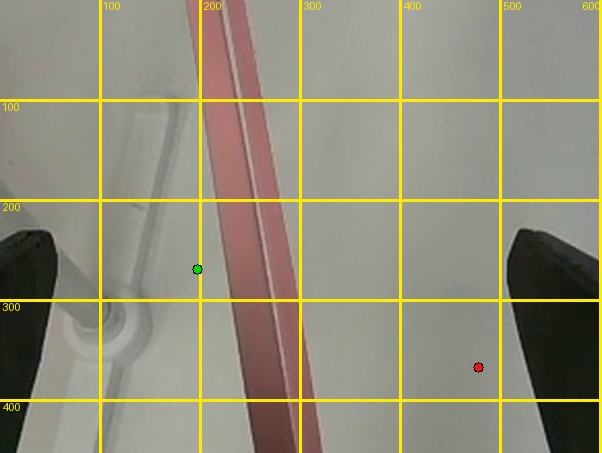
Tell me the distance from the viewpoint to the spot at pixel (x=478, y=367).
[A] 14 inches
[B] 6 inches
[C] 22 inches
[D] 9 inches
C
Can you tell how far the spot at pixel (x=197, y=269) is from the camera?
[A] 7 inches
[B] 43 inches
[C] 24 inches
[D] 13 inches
C
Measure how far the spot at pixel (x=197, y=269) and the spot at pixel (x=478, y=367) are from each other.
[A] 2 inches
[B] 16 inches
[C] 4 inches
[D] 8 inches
D
